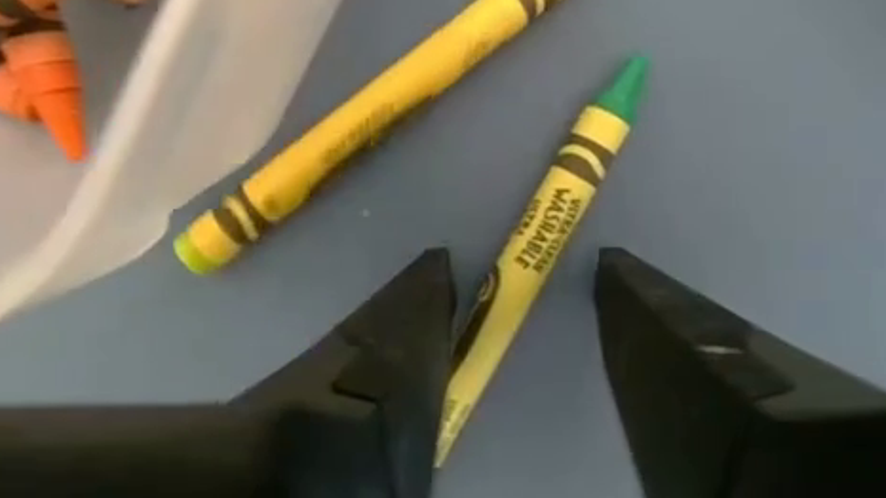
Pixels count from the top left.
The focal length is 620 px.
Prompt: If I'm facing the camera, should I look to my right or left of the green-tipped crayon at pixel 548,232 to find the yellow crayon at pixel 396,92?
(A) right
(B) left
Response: (A) right

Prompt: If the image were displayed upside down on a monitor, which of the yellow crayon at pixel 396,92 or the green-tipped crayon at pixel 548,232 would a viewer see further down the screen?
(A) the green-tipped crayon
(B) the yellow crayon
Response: (B) the yellow crayon

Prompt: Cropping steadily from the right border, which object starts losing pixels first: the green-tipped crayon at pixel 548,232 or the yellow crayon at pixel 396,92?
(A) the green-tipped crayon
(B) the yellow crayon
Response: (A) the green-tipped crayon

